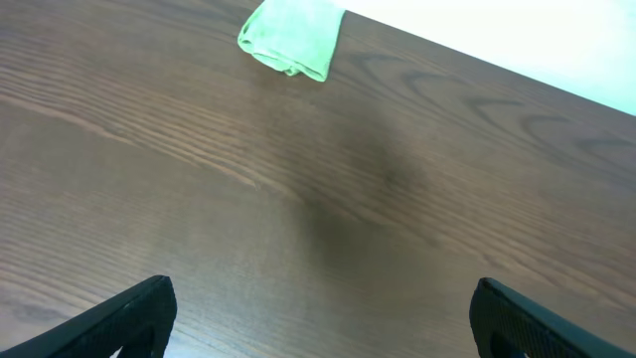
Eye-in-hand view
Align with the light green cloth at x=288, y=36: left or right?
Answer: left
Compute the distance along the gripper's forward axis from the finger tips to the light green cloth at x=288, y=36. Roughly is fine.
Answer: 0.42 meters
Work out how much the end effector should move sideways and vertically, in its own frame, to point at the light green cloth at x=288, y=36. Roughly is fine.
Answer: left 0.04 meters, up 0.05 meters
